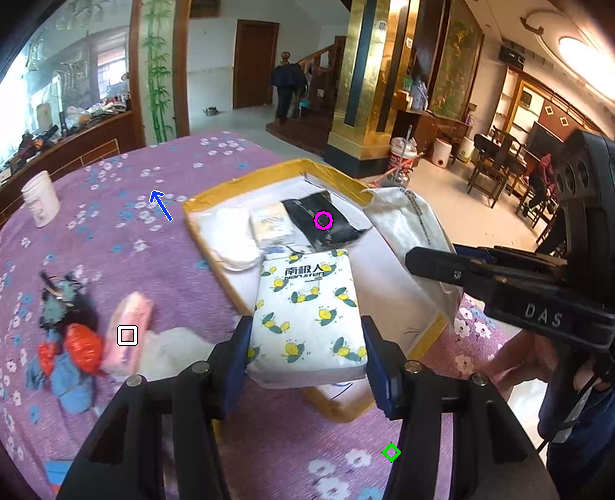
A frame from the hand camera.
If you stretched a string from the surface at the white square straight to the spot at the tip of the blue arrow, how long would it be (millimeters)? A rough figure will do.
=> 329 millimeters
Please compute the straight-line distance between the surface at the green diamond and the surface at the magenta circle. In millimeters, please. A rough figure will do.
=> 255 millimeters
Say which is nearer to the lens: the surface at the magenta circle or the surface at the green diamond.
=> the surface at the green diamond
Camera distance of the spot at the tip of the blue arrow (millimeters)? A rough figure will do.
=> 373 millimeters
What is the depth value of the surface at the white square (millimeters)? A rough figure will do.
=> 149 millimeters
